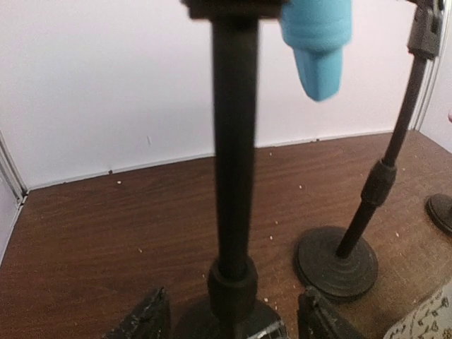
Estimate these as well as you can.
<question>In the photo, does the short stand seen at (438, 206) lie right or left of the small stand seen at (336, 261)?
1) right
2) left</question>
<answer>1</answer>
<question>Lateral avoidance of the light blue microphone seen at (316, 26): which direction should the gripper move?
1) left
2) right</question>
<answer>1</answer>
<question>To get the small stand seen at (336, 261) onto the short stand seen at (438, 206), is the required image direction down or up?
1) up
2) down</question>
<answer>1</answer>
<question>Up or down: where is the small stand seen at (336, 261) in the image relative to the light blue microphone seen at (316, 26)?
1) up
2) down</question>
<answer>2</answer>
